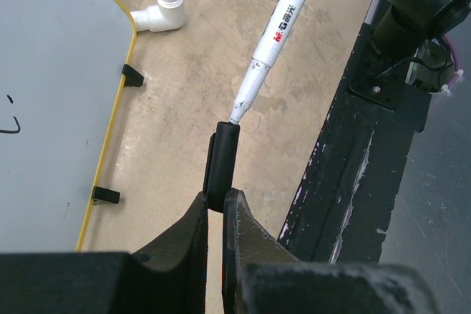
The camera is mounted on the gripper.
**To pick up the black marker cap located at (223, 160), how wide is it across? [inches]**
0.5

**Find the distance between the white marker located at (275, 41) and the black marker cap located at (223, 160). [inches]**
2.2

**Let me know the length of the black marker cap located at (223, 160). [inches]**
1.6

